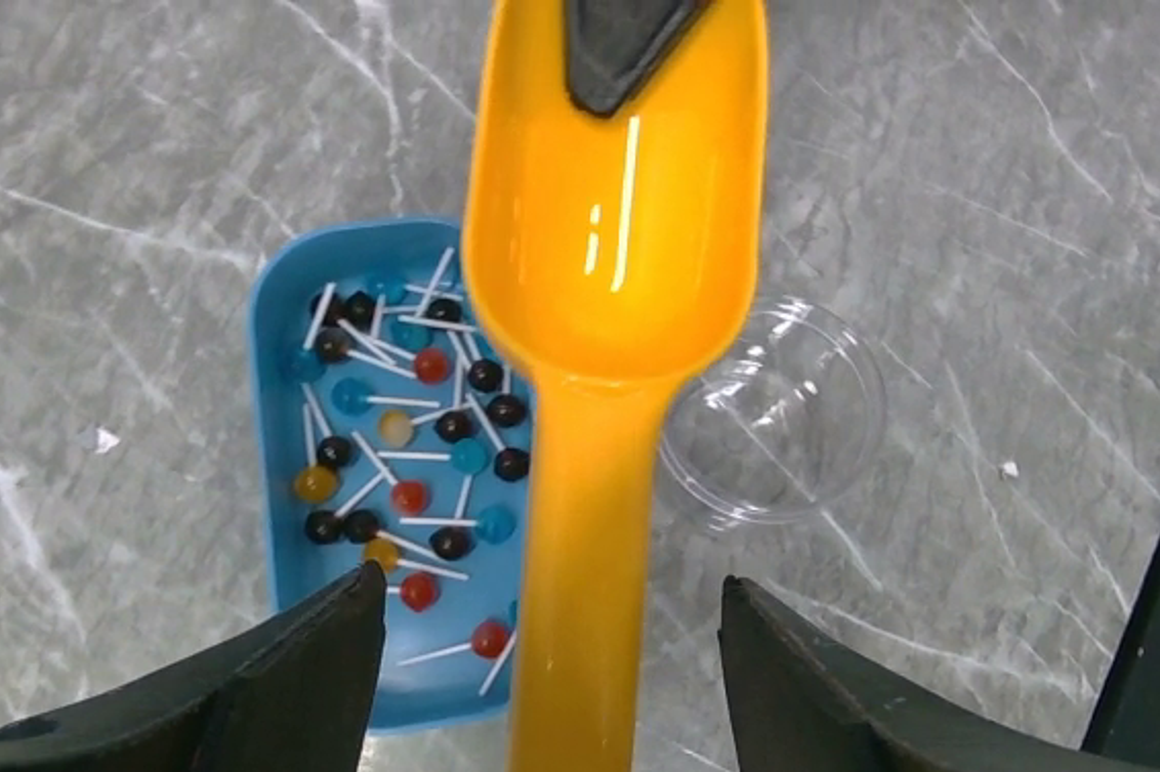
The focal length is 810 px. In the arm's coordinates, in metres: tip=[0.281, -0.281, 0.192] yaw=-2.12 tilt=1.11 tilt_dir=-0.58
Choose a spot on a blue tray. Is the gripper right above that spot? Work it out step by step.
Blue tray: pixel (374, 256)
Going straight down, the gripper lands at: (551, 591)
Offset right in the image ≈ -0.072 m
Offset up in the image ≈ 0.150 m
Image right, in the arm's axes = (cos(yaw), sin(yaw)) = (cos(-2.12), sin(-2.12)) = (-0.522, -0.853)
Image up, in the arm's axes = (-sin(yaw), cos(yaw)) = (0.853, -0.522)
Move = offset right * image right + offset up * image up = -0.072 * (-0.522, -0.853) + 0.150 * (0.853, -0.522) = (0.166, -0.017) m
New position = tip + move = (0.281, -0.281) + (0.166, -0.017) = (0.447, -0.298) m
Length of the move = sqrt(0.166^2 + (-0.017)^2) = 0.167 m
Lined up (within 0.02 m)? 0.167 >= 0.02, so no
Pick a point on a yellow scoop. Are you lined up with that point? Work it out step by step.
Yellow scoop: pixel (611, 230)
Going straight down, the gripper lands at: (551, 591)
Offset right in the image ≈ 0.011 m
Offset up in the image ≈ 0.081 m
Image right, in the arm's axes = (cos(yaw), sin(yaw)) = (cos(-2.12), sin(-2.12)) = (-0.522, -0.853)
Image up, in the arm's axes = (-sin(yaw), cos(yaw)) = (0.853, -0.522)
Move = offset right * image right + offset up * image up = 0.011 * (-0.522, -0.853) + 0.081 * (0.853, -0.522) = (0.063, -0.052) m
New position = tip + move = (0.281, -0.281) + (0.063, -0.052) = (0.344, -0.333) m
Length of the move = sqrt(0.063^2 + (-0.052)^2) = 0.082 m
Lined up (within 0.02 m)? 0.082 >= 0.02, so no
